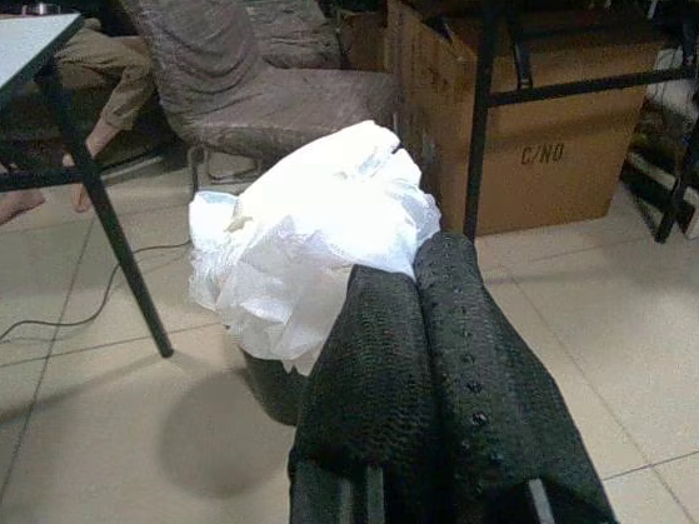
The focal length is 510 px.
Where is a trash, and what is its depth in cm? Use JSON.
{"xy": [341, 204], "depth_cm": 10.2}
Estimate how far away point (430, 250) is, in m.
0.089
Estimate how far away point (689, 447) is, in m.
0.892
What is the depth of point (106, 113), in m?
1.451
